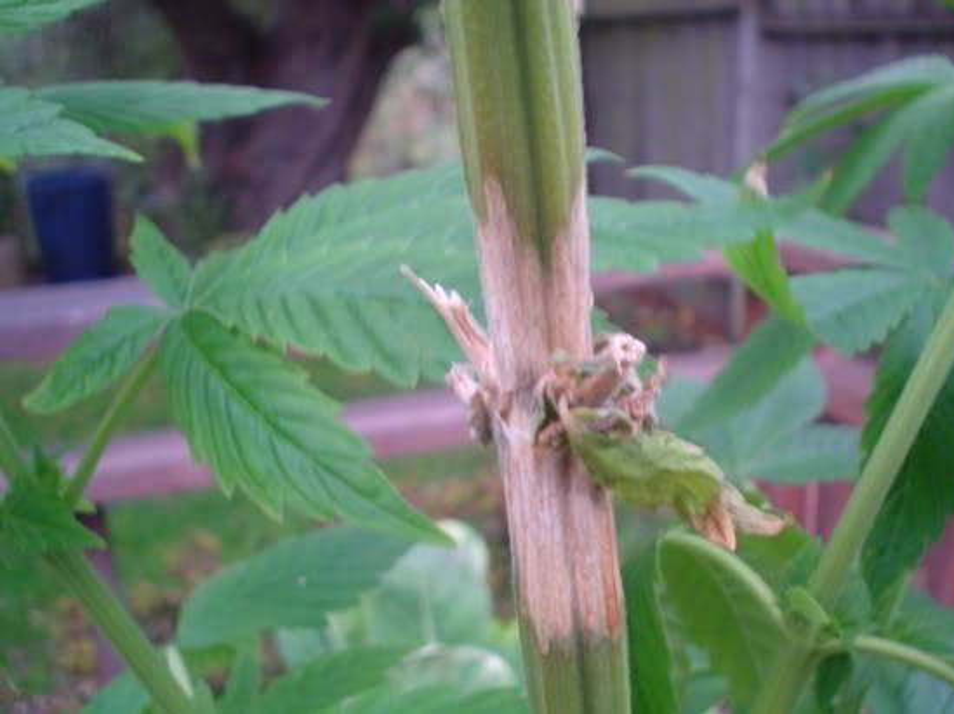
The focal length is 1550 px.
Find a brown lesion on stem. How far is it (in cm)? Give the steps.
Pixel: (511, 414)
Edge pixels: (490, 181), (574, 640)
Size in pixels = sqrt((574 - 490)^2 + (640 - 181)^2) = 467 px
True size: about 8.4 cm
Depth = focal length * true size / size in pixels = 1550 * 8.4 / 467 = 27.9 cm
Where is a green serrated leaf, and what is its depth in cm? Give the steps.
Pixel: (925, 456)
Edge pixels: (880, 595), (939, 299)
Size in pixels = sqrt((939 - 880)^2 + (595 - 299)^2) = 302 px
True size: about 7.5 cm
Depth = focal length * true size / size in pixels = 1550 * 7.5 / 302 = 38.5 cm
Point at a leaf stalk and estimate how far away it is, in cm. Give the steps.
Pixel: (108, 428)
Edge pixels: (66, 501), (153, 351)
Size in pixels = sqrt((153 - 66)^2 + (501 - 351)^2) = 173 px
True size: about 4.3 cm
Depth = focal length * true size / size in pixels = 1550 * 4.3 / 173 = 38.5 cm
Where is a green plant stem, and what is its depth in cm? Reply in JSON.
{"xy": [921, 390], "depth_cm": 35.0}
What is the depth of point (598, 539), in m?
0.283
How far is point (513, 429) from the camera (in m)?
0.278
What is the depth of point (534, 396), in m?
0.275
